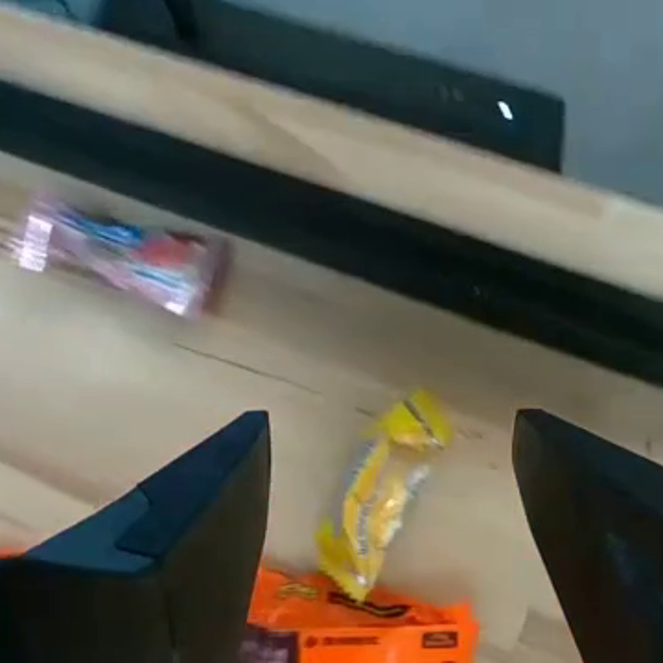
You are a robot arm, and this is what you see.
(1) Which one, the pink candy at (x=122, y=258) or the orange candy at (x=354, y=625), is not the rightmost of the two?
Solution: the pink candy
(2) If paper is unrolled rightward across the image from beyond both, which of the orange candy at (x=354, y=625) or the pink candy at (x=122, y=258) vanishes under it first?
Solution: the pink candy
